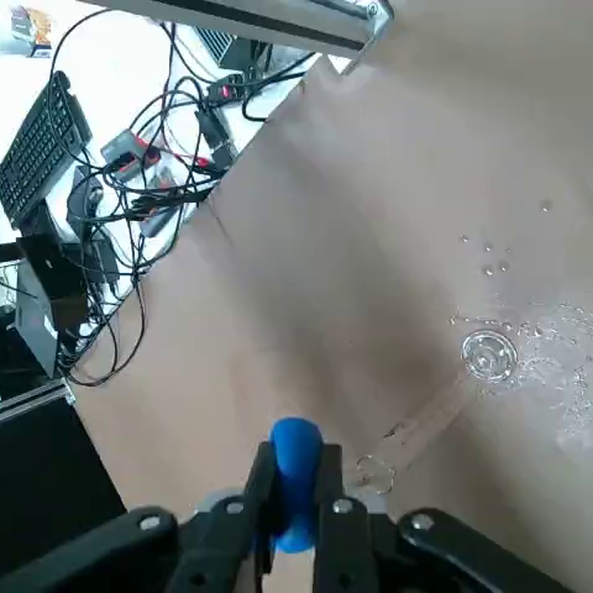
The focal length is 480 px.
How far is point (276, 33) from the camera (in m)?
0.403
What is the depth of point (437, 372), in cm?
56.1
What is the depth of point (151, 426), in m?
1.022
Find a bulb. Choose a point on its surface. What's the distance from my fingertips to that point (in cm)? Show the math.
Where the fingertips would meet: pixel (302, 466), depth ≈ 15.6 cm
Bulb: pixel (293, 475), depth ≈ 13.4 cm
Forward = object depth − fingertip depth = 13.4 − 15.6 = -2.2 cm
Right of the fingertips ≈ -0.1 cm
Down from the fingertips ≈ -0.5 cm
Straight-line distance = √(forward² + right² + down²) = √((-2.2)² + (-0.1)² + (-0.5)²) = 2.3 cm
